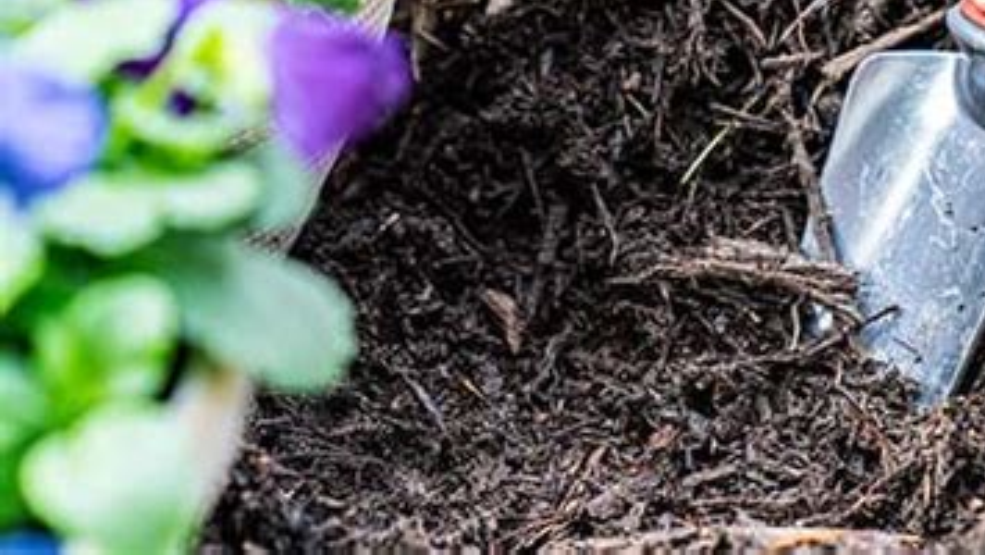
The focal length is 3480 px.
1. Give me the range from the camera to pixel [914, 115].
95.7 cm.
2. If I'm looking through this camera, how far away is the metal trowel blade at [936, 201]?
94.7 cm.
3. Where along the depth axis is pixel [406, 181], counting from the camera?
99.3 cm.
